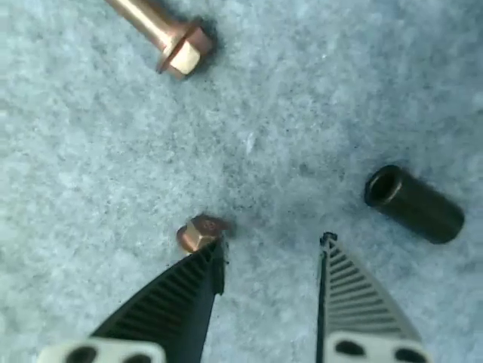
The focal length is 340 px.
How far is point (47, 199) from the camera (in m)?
0.133
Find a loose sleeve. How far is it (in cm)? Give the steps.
Location: (413, 203)
Endpoints: (370, 178), (459, 231)
Size in the image = √((459 - 370)² + (231 - 178)²) = 104 px
Physical size ≈ 4.0 cm
Distance from the camera = focal length × physical size / size in the image = 340 × 4.0 / 104 = 13.1 cm
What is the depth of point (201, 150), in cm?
12.6
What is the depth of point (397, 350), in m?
0.073
